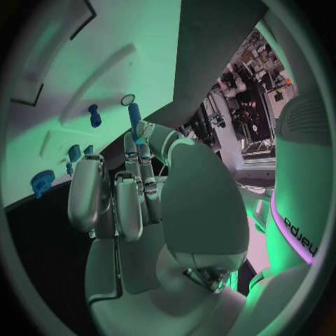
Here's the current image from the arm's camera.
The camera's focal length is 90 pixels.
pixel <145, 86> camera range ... 4.9 inches.
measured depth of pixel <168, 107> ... 9.6 inches.
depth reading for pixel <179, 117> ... 16.0 inches.
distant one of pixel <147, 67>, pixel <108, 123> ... Pixel <108, 123>.
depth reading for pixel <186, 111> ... 14.4 inches.
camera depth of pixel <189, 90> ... 8.2 inches.
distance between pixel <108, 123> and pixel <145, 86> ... 3.2 inches.
